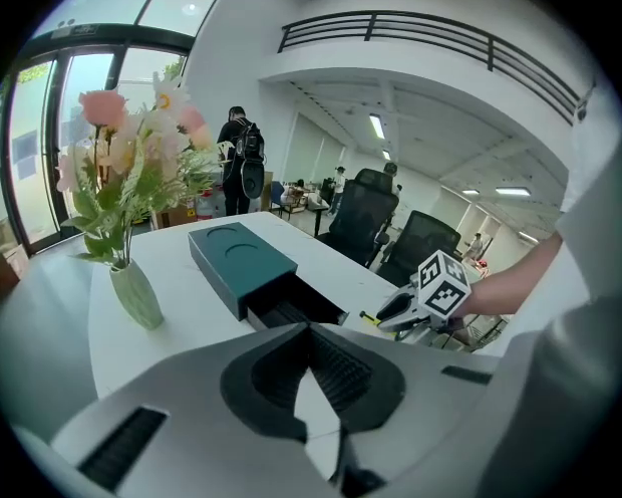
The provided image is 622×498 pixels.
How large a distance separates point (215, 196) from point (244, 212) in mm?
473

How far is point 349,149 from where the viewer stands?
4972 mm

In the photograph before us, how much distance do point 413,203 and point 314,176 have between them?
3493 mm

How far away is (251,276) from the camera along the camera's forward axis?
0.26 meters

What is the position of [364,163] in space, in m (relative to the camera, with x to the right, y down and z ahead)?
(1.922, -3.068, 4.835)

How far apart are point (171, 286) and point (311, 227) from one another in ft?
10.52

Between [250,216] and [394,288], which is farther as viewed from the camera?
[250,216]

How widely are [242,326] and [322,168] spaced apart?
17.257 feet

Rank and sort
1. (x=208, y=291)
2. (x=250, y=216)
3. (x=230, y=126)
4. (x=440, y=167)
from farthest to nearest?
(x=440, y=167)
(x=230, y=126)
(x=250, y=216)
(x=208, y=291)

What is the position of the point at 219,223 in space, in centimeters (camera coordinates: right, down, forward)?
(-34.7, -9.8, 51.7)

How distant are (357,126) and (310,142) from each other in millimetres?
1450

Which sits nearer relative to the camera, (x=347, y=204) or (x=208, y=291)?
(x=208, y=291)

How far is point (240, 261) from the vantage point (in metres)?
0.28

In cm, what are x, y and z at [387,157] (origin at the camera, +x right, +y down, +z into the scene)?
(262.0, -313.1, 439.2)

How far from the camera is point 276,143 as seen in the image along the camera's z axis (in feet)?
9.27

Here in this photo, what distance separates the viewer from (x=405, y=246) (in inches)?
47.34

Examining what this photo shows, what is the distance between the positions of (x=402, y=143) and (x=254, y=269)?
513.7 centimetres

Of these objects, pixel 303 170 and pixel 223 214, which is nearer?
pixel 223 214

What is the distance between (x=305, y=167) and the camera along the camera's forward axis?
13.299 ft

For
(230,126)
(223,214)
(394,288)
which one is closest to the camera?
(394,288)

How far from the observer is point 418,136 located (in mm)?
2663

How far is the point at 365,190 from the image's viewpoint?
1301mm

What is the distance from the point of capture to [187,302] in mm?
236
